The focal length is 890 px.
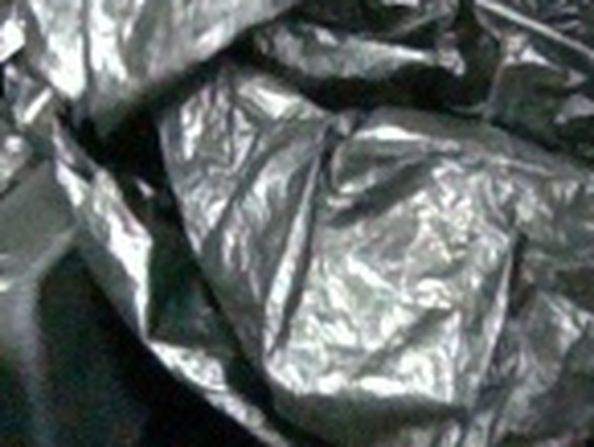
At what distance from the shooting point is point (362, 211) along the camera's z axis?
0.207 feet

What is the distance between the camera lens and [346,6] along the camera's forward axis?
6.7 centimetres

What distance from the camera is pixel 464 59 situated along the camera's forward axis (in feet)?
0.216

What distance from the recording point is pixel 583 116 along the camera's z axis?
65mm

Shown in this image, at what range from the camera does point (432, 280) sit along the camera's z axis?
0.061m

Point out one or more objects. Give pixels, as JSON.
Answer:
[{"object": "bag", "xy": [469, 133]}]

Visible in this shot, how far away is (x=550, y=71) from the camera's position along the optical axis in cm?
6.5

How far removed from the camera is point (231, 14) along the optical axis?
65 millimetres
